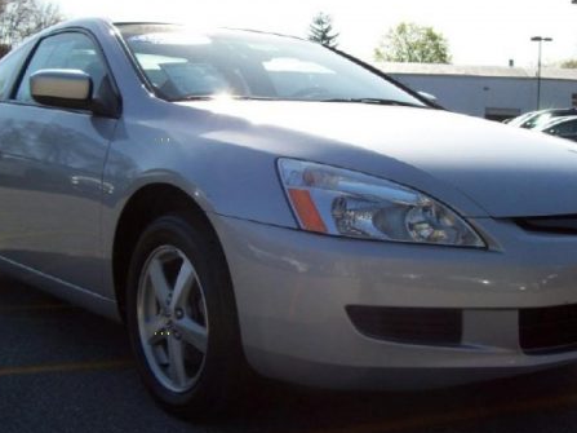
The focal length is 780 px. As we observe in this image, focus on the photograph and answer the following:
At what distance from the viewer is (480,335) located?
2.29 m

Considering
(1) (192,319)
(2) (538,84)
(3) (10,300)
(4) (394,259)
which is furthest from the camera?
(2) (538,84)

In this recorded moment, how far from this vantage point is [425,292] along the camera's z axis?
88.4 inches

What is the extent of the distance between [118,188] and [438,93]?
53225mm

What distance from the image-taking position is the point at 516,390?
3.01m

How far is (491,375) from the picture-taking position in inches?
90.9

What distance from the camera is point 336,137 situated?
2.57m

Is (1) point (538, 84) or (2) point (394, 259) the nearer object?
(2) point (394, 259)

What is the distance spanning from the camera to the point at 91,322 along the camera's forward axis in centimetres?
407

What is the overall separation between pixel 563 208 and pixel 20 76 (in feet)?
9.80

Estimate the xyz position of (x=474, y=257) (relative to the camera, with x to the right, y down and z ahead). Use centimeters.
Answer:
(54, 12, 226)

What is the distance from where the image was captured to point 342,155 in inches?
96.3

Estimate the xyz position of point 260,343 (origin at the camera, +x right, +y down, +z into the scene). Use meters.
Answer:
(-0.09, 0.39, 2.39)

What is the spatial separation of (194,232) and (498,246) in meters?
0.99

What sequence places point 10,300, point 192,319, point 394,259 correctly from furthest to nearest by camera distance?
point 10,300
point 192,319
point 394,259

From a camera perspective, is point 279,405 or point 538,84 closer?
point 279,405

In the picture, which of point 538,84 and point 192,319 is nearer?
point 192,319

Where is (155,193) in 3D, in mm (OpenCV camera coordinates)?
(-487, -86, 2861)

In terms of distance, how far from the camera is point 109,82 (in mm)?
3274

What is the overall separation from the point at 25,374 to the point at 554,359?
2097 millimetres

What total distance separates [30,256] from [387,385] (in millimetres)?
2033

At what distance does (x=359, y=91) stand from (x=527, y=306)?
173cm

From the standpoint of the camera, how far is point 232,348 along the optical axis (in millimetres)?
2494
